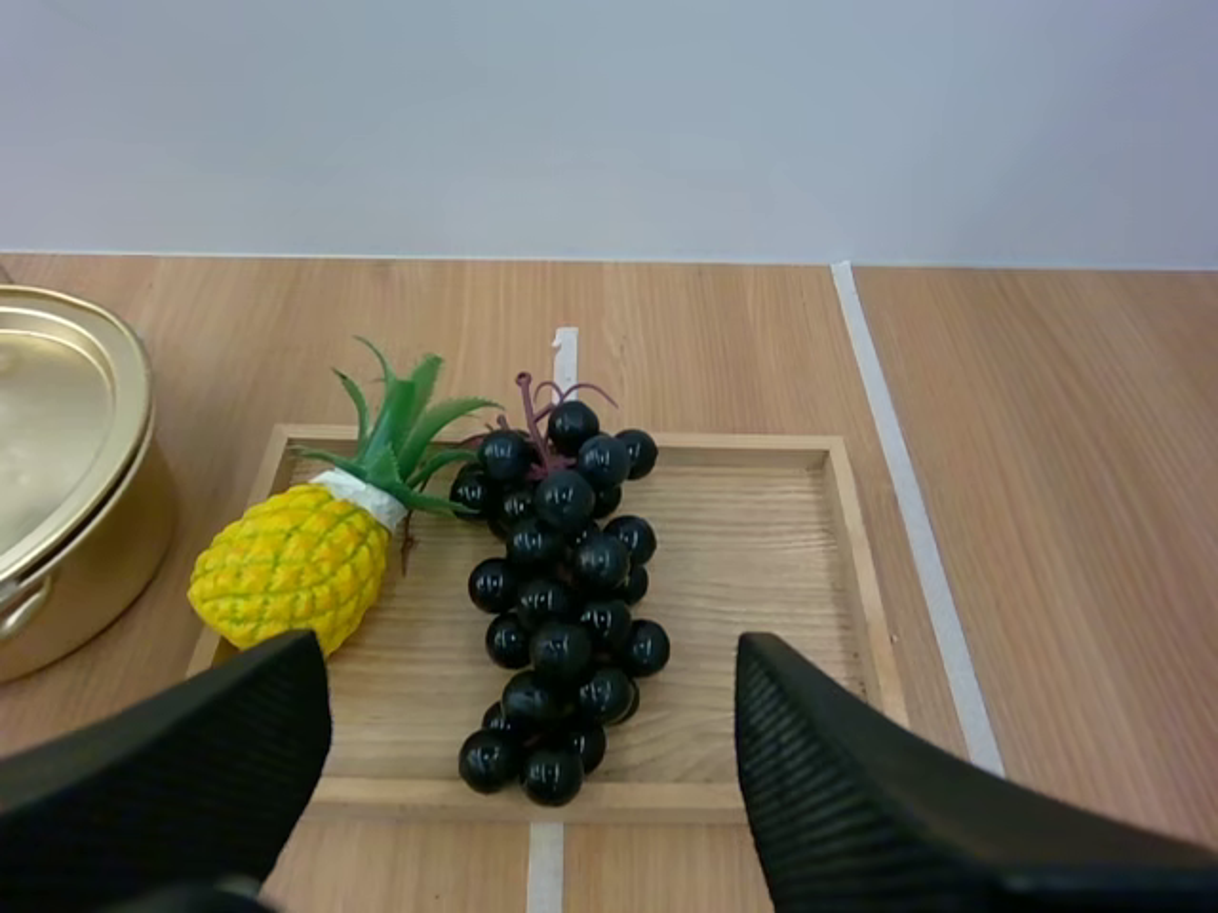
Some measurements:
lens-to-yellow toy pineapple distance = 25cm
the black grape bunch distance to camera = 26cm
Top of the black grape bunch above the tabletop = 7cm
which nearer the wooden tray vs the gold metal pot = the gold metal pot
